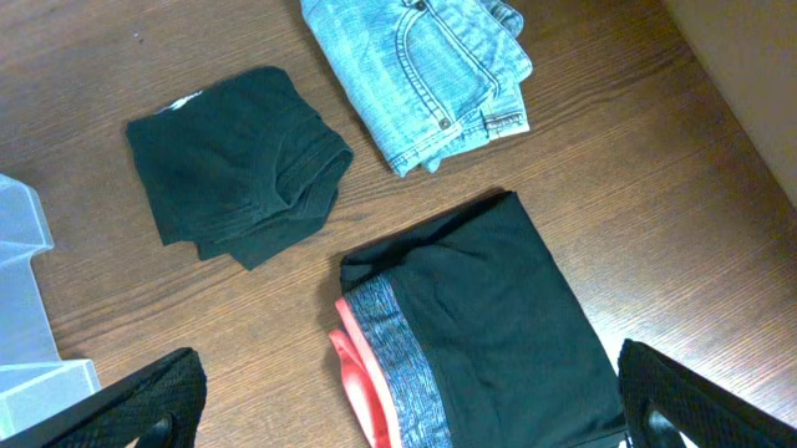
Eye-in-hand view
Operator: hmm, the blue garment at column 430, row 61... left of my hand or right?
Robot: right
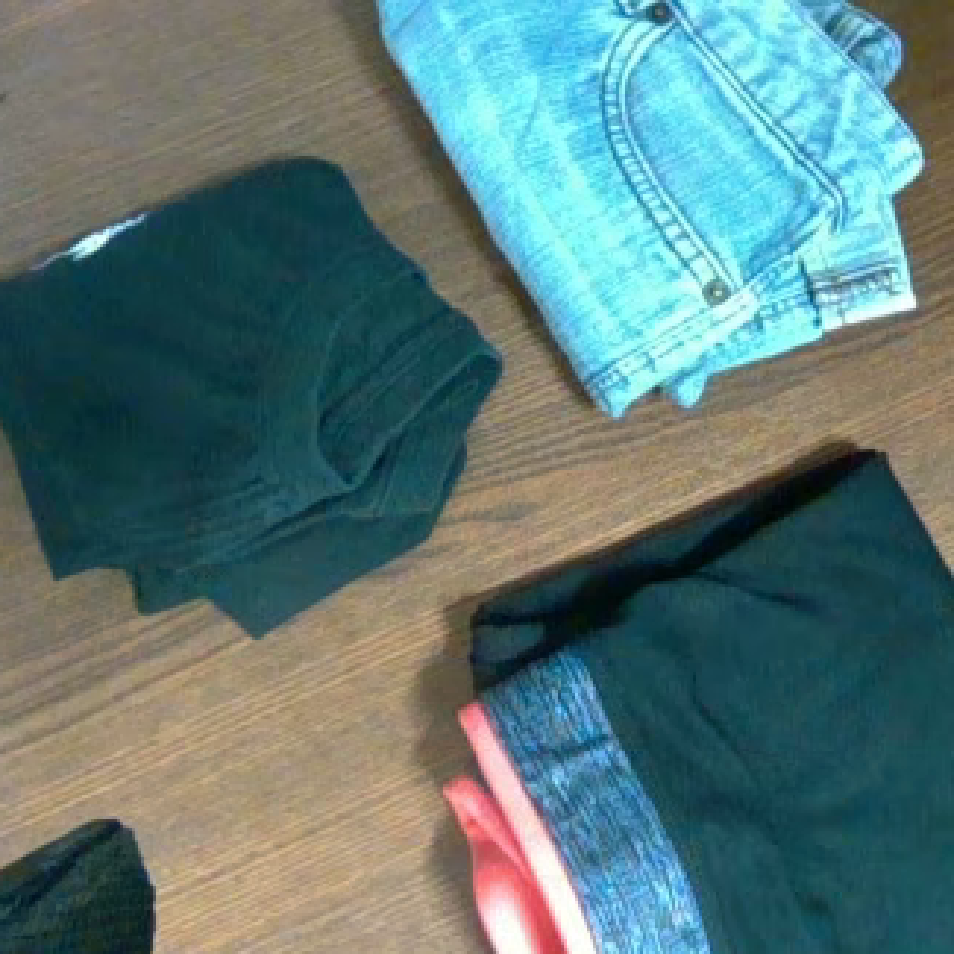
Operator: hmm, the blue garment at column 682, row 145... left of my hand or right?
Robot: right
